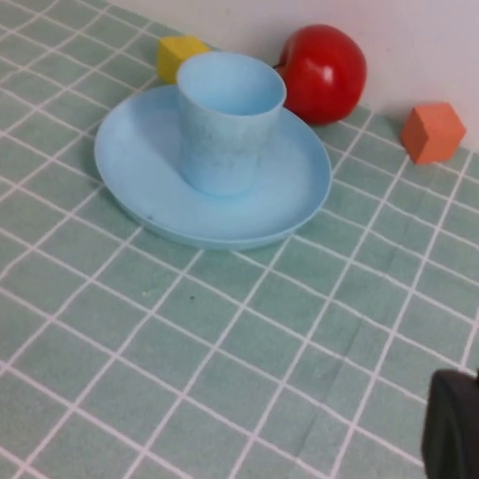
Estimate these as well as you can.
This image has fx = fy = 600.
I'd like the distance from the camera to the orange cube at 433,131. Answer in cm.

Roughly 51.6 centimetres from the viewpoint.

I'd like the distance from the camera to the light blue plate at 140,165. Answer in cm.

Roughly 48.3 centimetres from the viewpoint.

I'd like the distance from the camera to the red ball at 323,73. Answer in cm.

Roughly 50.6 centimetres from the viewpoint.

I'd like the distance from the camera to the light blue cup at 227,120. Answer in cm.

Roughly 40.4 centimetres from the viewpoint.

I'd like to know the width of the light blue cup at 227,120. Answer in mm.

My estimate is 69 millimetres.

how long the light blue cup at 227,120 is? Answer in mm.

Approximately 105 millimetres.

